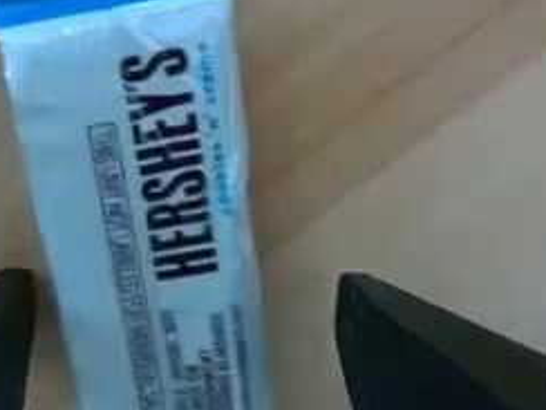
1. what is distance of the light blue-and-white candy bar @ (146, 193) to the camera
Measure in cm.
9.1 cm
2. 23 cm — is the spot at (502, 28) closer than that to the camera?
yes
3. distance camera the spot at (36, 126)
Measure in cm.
8.3 cm
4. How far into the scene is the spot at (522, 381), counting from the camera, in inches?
3.1 in
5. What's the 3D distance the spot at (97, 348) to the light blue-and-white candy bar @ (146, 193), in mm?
23 mm
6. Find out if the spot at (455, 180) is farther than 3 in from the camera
yes
